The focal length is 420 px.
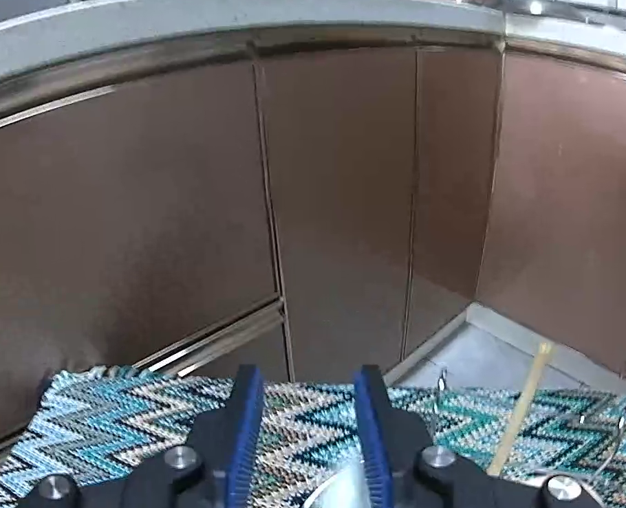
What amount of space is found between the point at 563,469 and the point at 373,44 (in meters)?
0.52

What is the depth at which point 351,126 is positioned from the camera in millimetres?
537

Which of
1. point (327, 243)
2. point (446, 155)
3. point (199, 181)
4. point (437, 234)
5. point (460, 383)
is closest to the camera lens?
point (199, 181)

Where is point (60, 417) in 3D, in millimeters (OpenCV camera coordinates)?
(-239, 153, 326)

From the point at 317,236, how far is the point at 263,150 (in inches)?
6.13

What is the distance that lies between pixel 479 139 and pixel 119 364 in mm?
743

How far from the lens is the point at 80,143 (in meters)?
0.32

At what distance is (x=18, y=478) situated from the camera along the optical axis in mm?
262

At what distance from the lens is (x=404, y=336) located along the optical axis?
0.85m

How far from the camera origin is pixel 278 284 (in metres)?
0.55

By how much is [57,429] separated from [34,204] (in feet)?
0.68

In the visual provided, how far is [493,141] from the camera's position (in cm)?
82.3

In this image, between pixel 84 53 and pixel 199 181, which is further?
pixel 199 181

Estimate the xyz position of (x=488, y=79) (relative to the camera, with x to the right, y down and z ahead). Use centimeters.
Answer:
(34.6, -34.7, 73.3)

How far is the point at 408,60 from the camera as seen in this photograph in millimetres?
563

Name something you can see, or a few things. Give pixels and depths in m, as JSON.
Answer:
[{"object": "zigzag-patterned cloth", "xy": [122, 436], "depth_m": 0.312}]

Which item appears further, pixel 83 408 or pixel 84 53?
pixel 83 408

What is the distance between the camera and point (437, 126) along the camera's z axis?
66.9cm
